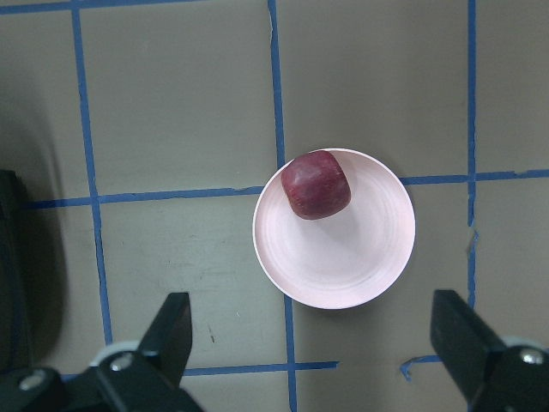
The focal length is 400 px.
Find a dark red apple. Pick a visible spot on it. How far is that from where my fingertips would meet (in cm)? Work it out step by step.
Where the fingertips would meet: pixel (310, 301), depth ≈ 15.9 cm
Dark red apple: pixel (315, 184), depth ≈ 42.7 cm
Forward = object depth − fingertip depth = 42.7 − 15.9 = 26.8 cm
Right of the fingertips ≈ 2.4 cm
Down from the fingertips ≈ -6.0 cm
Distance = √(forward² + right² + down²) = √(26.8² + 2.4² + (-6.0)²) = 27.6 cm
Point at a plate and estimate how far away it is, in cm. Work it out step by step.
Pixel: (334, 262)
Opposite edges: (257, 257), (410, 202)
Size in the image = √((410 − 257)² + (257 − 202)²) = 163 px
Real size ≈ 19.7 cm
Distance = focal length × real size / size in the image = 400 × 19.7 / 163 = 48.3 cm
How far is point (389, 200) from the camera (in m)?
0.499
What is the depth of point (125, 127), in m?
0.499
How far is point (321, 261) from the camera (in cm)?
51.3
